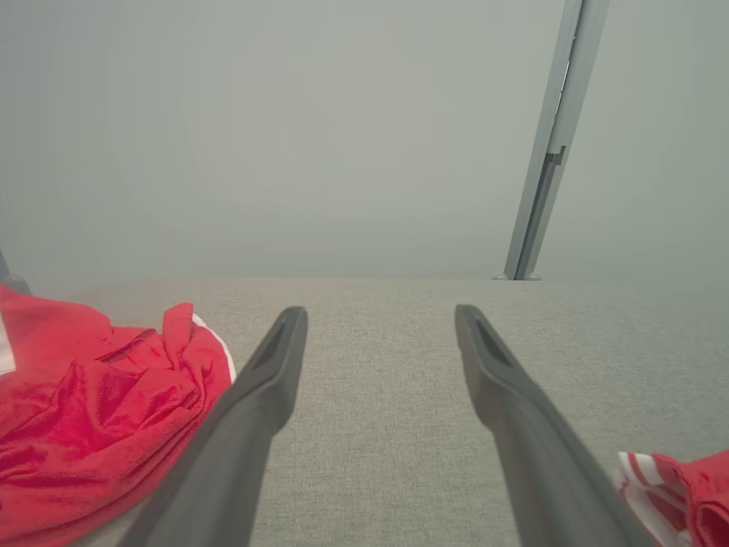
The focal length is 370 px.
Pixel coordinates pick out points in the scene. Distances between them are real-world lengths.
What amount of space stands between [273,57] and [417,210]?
333 mm

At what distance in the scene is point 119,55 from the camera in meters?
0.559

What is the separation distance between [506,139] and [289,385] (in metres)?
0.675

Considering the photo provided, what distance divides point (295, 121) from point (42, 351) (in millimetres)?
478

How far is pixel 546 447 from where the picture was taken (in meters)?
0.060

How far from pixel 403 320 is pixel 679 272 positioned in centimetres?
79.1

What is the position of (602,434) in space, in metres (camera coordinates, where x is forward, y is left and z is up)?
(0.227, -0.156, -0.106)

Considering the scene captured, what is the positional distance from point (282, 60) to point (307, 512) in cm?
59.6

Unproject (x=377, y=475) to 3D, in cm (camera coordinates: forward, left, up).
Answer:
(20.5, -0.7, -11.5)

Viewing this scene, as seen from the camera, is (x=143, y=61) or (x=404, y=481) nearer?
(x=404, y=481)

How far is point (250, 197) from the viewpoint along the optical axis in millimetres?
663

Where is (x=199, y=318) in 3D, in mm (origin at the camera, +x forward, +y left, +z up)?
(344, 148, -41)

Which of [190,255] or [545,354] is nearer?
[545,354]

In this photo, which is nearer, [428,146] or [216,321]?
[216,321]

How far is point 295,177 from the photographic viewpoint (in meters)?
0.653

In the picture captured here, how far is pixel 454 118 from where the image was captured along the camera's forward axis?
62.7 cm

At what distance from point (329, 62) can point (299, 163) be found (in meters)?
0.160

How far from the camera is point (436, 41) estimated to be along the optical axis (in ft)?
1.890

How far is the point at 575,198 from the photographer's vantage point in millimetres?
700

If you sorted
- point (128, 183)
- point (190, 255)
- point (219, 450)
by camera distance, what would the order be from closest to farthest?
point (219, 450) < point (128, 183) < point (190, 255)

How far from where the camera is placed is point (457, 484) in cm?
20.0

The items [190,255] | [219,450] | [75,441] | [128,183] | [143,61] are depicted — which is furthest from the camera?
[190,255]

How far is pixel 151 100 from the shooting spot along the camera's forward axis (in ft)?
1.929
